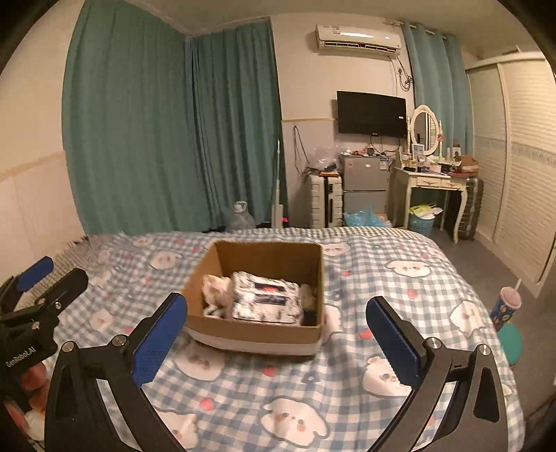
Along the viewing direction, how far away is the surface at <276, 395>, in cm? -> 24.3 centimeters or so.
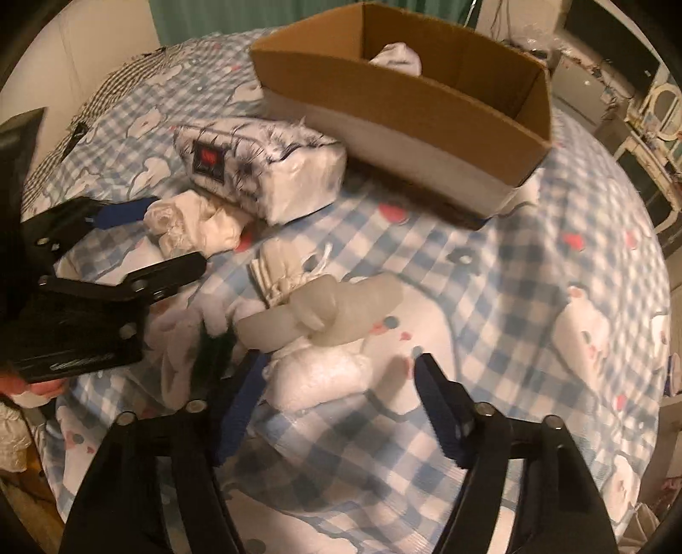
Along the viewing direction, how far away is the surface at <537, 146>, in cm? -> 9.7 centimeters or so.
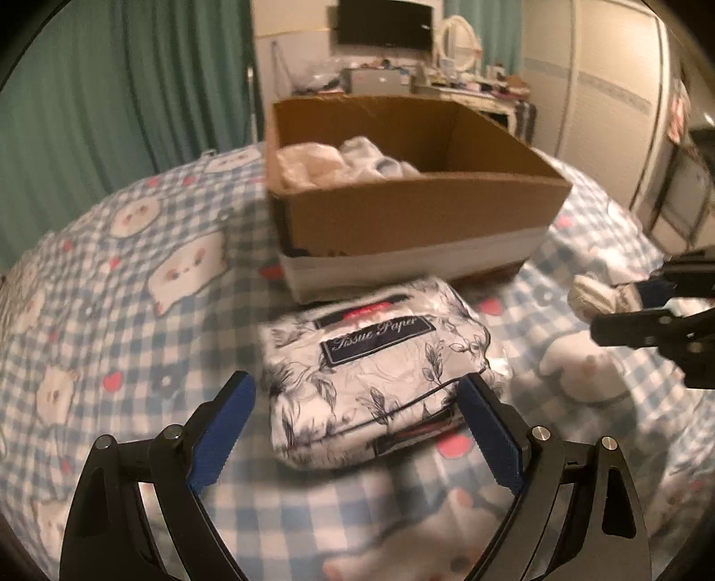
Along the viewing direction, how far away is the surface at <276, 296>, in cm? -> 20.6 centimeters or so.
